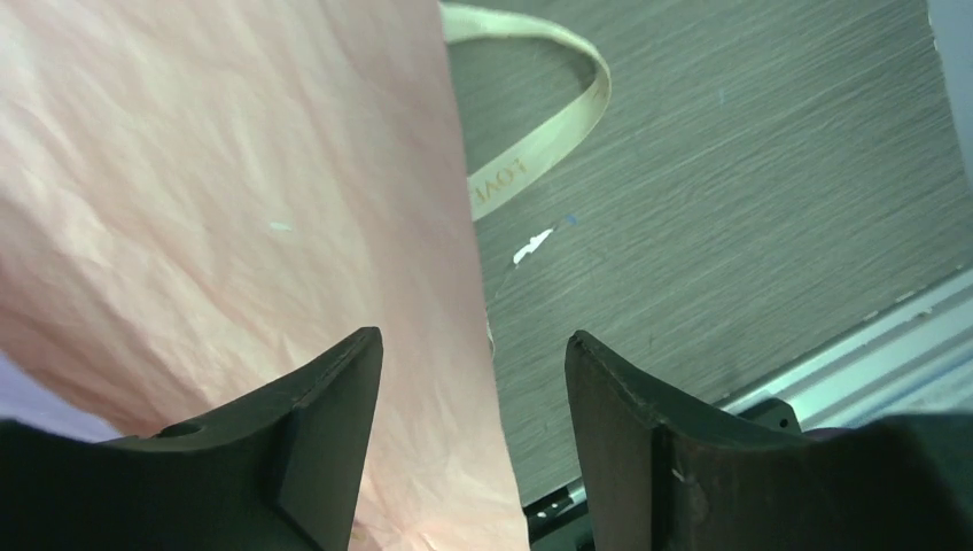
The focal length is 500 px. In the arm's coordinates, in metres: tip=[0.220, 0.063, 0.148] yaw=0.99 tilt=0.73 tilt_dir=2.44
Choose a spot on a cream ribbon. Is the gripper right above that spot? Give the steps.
Cream ribbon: at (471, 23)
Where the gripper would land: (448, 278)
Gap right in the image ≈ 0.012 m
Gap up in the image ≈ 0.136 m
Image right, in the arm's axes = (cos(yaw), sin(yaw)) = (cos(0.99), sin(0.99)) = (0.549, 0.836)
Image up, in the arm's axes = (-sin(yaw), cos(yaw)) = (-0.836, 0.549)
Move = gap right × image right + gap up × image up = 0.012 × (0.549, 0.836) + 0.136 × (-0.836, 0.549) = (-0.107, 0.085) m
Target = tip + move = (0.220, 0.063) + (-0.107, 0.085) = (0.113, 0.148) m
Distance to move = √((-0.107)² + 0.085²) = 0.137 m
Lined up (within 0.02 m)? 0.137 ≥ 0.02, so no
